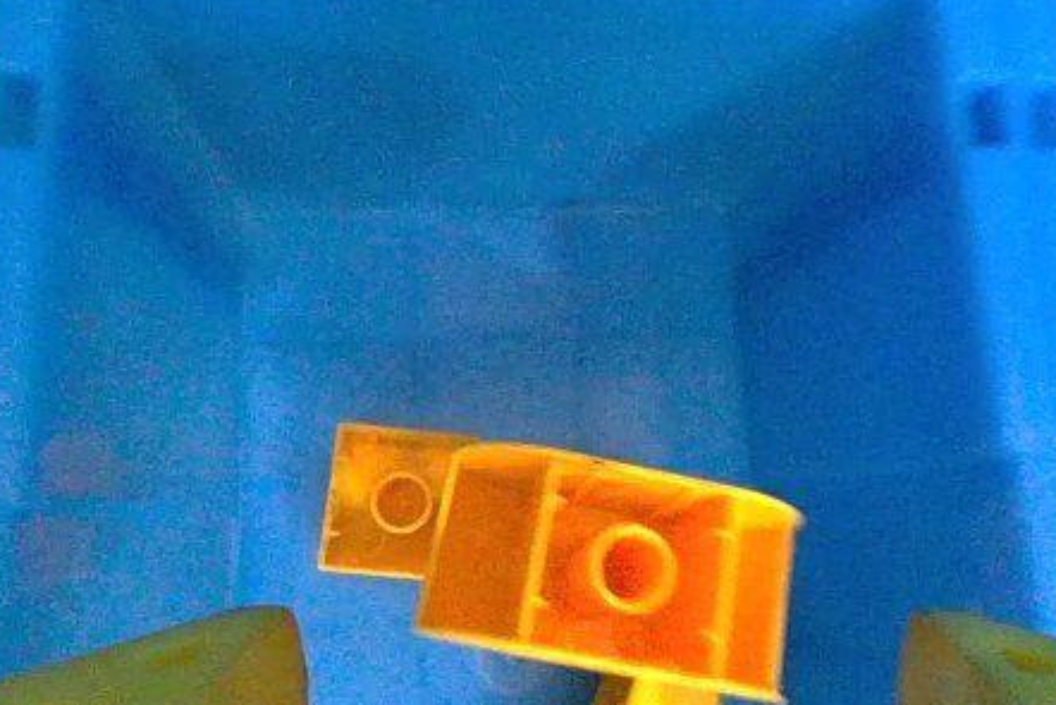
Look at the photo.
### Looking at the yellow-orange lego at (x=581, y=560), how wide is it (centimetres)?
3.1 cm

